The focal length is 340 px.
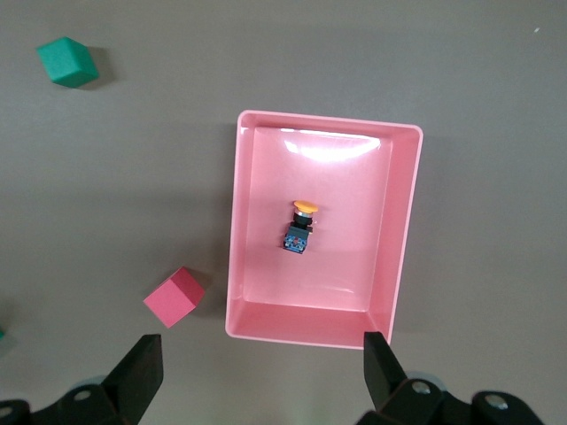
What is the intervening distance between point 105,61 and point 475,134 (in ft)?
1.913

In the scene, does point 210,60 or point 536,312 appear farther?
point 536,312

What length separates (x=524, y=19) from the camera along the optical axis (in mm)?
496

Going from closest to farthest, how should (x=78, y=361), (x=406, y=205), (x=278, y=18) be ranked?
(x=406, y=205)
(x=278, y=18)
(x=78, y=361)

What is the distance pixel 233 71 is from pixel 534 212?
528 mm

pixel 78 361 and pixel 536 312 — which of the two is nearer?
pixel 536 312

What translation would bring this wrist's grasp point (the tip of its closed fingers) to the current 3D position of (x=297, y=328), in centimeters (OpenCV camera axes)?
(2.9, 11.6, 35.9)

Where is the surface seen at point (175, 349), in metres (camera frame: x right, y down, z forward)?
(-0.197, 0.244, 0.613)

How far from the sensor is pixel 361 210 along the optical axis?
1.820ft

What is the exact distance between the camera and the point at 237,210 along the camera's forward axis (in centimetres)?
47.7

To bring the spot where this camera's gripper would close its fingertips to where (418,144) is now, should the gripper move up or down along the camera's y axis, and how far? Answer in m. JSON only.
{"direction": "up", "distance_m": 0.149}

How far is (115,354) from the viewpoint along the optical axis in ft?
2.031

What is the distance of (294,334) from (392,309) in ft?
0.484

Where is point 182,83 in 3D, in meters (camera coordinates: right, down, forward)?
(-0.158, -0.202, 0.528)

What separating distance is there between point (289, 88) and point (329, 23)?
11.0 cm

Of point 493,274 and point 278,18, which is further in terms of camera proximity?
point 493,274

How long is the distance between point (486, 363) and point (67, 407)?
0.686 meters

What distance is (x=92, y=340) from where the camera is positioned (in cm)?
61.5

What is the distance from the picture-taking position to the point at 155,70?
52.5 centimetres

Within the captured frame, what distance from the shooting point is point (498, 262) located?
1.853ft

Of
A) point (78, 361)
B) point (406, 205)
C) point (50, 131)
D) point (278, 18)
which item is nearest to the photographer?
point (406, 205)

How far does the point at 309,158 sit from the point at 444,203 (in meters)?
0.228

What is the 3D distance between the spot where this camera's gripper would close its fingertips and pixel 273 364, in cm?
49.6

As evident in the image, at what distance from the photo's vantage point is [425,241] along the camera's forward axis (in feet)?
1.844

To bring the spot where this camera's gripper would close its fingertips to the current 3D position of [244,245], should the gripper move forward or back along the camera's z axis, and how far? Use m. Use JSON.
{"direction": "forward", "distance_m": 0.389}

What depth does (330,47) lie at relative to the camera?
1.679 ft

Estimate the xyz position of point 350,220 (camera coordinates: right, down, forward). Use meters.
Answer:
(0.106, 0.011, 0.559)
